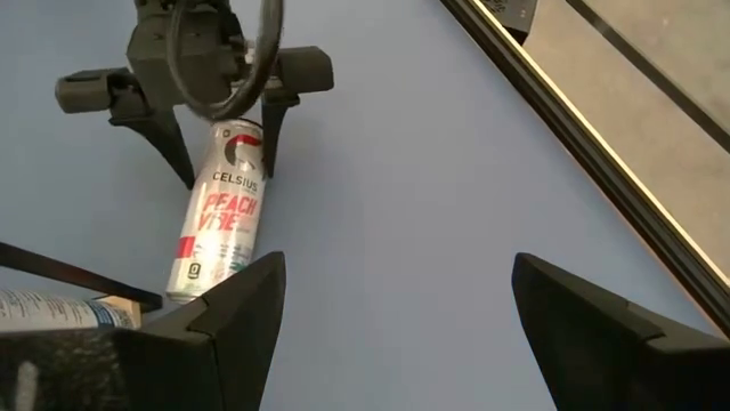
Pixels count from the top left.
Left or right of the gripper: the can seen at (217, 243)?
Left.
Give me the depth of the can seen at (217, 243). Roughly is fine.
About 279 mm.
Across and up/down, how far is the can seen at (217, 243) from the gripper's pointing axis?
127 mm to the left, then 70 mm down.
